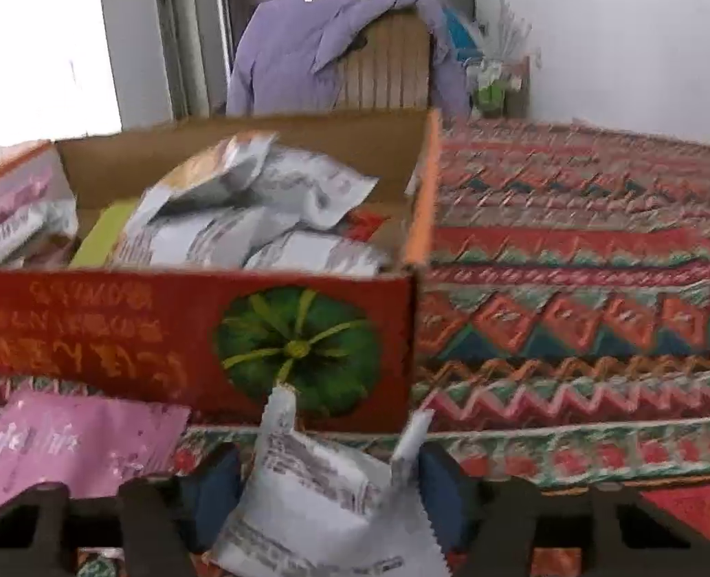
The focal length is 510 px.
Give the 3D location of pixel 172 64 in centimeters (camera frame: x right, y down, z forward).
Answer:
(-125.4, -160.2, 319.5)

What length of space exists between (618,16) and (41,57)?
2749 mm

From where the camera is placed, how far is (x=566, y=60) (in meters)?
1.39

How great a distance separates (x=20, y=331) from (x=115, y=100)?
273.3 cm

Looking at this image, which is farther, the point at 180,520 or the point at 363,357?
the point at 363,357

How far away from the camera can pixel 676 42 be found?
77.8cm

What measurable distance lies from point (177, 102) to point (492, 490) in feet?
12.33

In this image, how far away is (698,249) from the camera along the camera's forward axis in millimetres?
300

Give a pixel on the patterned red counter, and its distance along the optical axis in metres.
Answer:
(638, 319), 0.238 metres

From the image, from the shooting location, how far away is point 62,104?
240.6cm

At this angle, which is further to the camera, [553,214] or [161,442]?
[553,214]

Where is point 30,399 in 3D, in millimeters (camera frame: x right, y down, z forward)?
(-130, 42, 172)

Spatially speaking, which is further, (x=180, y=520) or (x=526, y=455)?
(x=526, y=455)

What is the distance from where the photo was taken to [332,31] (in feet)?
3.41

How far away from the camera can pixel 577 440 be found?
17.5 cm

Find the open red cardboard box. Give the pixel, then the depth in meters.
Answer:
[150, 336], 0.173 meters

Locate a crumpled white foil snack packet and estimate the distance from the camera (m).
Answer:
(328, 515), 0.116 m

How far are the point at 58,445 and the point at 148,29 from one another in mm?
3349

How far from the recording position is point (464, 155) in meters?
0.47

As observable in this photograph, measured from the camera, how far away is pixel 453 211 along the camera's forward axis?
35.7cm
